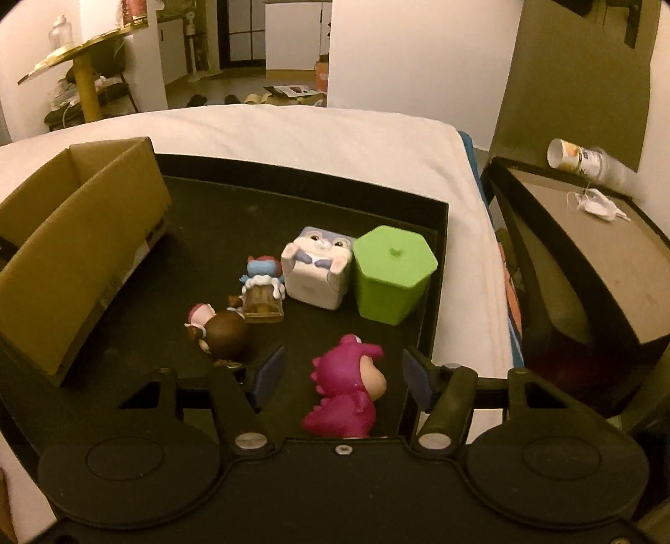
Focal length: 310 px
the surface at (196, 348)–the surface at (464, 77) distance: 149.7 cm.
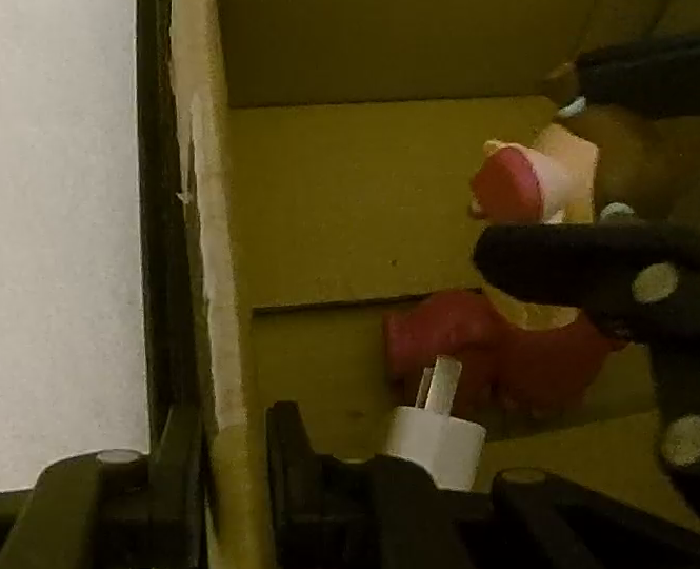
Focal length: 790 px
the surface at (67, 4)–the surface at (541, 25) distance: 16.6 cm.
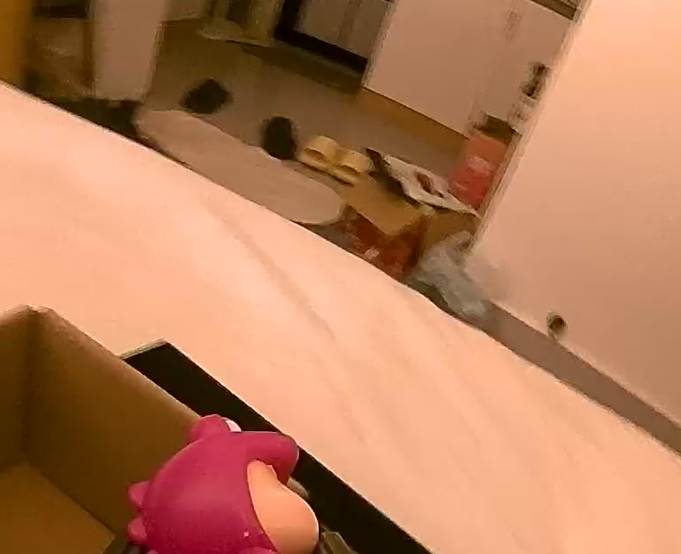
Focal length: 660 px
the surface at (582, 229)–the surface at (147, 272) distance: 116.6 cm.
